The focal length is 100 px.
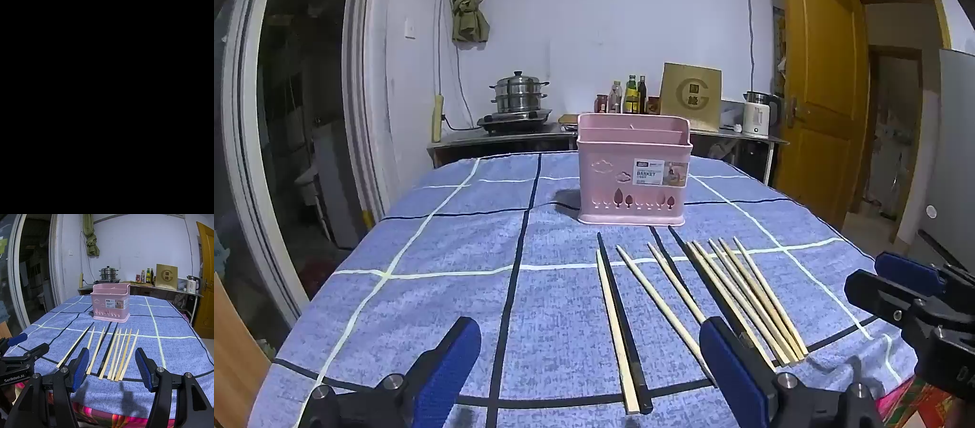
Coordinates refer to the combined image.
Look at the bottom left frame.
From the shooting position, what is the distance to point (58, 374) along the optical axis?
67 millimetres

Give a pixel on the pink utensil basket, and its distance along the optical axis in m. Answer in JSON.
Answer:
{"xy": [111, 306], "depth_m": 0.379}

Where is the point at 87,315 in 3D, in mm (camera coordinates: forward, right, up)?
(458, -87, 26)

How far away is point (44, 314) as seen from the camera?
237.9 centimetres

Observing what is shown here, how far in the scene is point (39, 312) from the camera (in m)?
2.525

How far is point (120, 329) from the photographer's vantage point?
1.118 feet

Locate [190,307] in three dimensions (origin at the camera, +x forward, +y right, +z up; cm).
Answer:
(115.5, 128.3, 22.8)

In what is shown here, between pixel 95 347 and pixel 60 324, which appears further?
pixel 60 324

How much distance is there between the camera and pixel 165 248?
112.8 centimetres

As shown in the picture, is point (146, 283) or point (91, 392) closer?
point (91, 392)

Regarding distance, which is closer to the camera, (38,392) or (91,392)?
(38,392)

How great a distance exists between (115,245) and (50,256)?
1088mm

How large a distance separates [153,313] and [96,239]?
177.2cm

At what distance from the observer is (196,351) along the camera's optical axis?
19.3 centimetres

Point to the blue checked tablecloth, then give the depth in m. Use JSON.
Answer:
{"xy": [178, 345], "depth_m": 0.234}

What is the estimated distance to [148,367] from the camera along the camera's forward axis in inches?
2.94

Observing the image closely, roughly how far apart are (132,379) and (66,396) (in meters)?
0.162

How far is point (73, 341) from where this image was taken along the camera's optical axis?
0.981 feet

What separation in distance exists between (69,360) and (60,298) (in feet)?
4.170
